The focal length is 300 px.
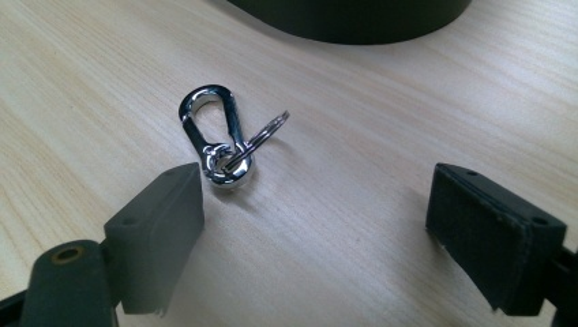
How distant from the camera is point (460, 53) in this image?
0.461 feet

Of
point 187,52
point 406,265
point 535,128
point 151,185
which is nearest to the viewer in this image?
point 151,185

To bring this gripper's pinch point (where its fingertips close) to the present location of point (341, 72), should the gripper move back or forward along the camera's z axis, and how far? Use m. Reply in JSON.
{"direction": "forward", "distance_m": 0.023}

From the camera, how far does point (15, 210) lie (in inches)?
4.20

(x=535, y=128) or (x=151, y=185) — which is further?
(x=535, y=128)

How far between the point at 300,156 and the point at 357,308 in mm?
56

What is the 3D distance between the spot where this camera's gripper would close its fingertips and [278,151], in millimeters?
17

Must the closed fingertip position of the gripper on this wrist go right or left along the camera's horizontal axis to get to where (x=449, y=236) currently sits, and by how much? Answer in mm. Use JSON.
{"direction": "right", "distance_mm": 35}

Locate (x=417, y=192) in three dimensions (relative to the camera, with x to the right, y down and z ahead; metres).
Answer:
(0.048, 0.011, 0.109)

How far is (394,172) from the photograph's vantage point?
113 mm

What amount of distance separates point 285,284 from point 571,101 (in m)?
0.143

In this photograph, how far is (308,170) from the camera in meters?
0.113

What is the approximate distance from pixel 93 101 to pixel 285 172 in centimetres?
9.1

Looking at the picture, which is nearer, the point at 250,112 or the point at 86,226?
the point at 86,226

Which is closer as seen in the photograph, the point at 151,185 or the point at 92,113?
the point at 151,185

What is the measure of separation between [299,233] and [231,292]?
0.029 m

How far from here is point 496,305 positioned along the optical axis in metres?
0.065

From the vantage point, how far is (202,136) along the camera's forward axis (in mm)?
119

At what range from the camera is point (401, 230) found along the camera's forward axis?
0.335 ft

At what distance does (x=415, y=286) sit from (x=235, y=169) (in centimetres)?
7.2

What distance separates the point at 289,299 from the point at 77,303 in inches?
2.42

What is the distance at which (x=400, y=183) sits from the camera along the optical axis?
11.0 cm

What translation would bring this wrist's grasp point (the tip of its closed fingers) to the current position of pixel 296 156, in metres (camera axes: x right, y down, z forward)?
(-0.006, -0.009, 0.004)

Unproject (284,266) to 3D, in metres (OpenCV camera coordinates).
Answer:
(-0.001, 0.034, 0.097)

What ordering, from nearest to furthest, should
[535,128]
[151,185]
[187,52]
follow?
[151,185] → [535,128] → [187,52]

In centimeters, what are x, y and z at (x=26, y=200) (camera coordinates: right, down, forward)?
(-9.7, 1.4, 10.8)

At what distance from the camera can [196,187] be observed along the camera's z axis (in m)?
0.087
